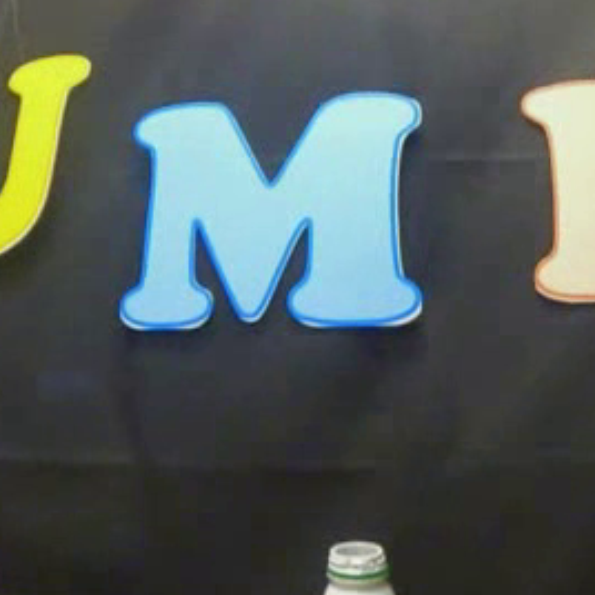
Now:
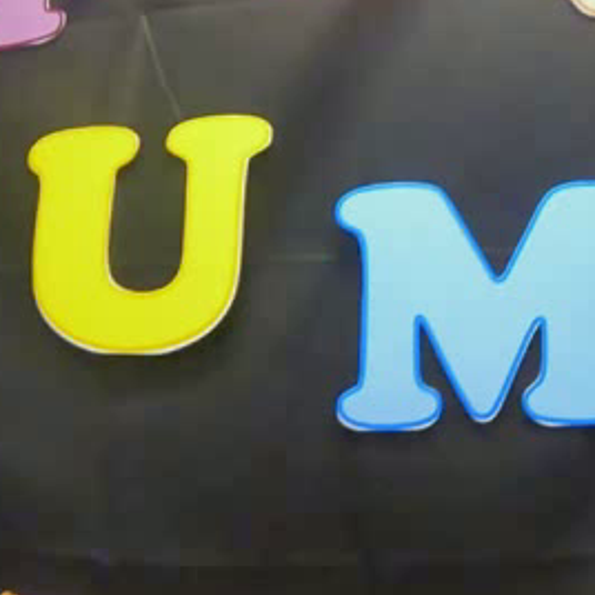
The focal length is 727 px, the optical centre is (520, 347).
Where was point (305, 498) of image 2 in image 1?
[92, 397]
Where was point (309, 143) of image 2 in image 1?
[125, 75]
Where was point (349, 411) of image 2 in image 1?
[131, 311]
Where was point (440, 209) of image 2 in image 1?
[224, 124]
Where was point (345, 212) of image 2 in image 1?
[143, 130]
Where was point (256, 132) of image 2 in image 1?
[77, 67]
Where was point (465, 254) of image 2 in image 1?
[242, 163]
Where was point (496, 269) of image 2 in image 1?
[269, 175]
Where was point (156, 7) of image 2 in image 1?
out of view
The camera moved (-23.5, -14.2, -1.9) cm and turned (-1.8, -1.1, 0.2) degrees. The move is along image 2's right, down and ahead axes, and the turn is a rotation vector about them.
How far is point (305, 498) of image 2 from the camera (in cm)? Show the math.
Same point in image 1: (92, 397)
Lens distortion: too large to triangulate
Estimated depth ≈ 73.6 cm
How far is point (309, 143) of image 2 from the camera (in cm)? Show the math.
Same point in image 1: (125, 75)
Lens distortion: too large to triangulate
Estimated depth ≈ 74.3 cm
